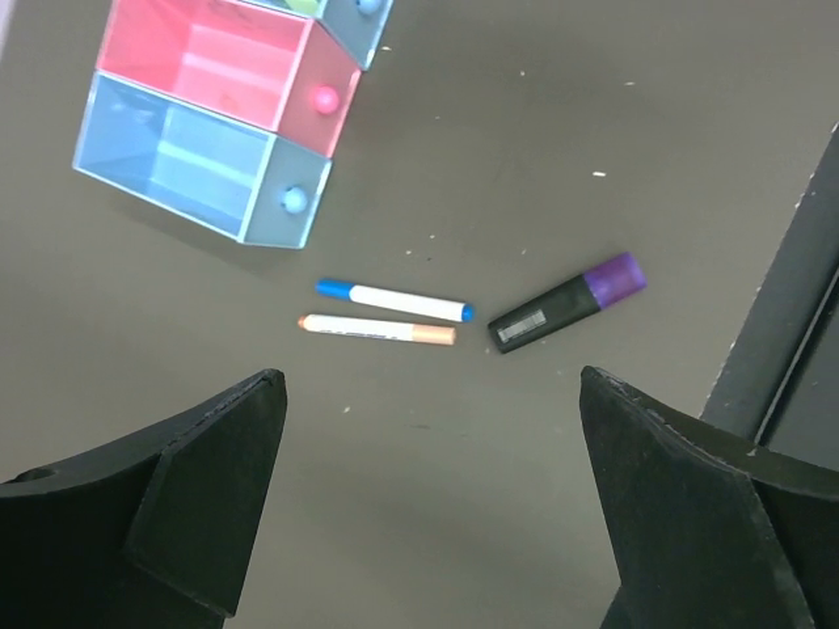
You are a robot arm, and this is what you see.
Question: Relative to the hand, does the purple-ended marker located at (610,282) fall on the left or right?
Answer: right

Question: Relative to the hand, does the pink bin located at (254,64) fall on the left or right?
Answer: left

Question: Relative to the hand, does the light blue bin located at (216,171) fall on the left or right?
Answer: left

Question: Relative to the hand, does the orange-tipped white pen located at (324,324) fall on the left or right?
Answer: left

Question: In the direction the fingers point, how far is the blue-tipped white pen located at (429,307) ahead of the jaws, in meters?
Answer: about 0.161 meters

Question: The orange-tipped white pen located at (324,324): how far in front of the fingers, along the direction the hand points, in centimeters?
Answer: about 16.6 centimeters

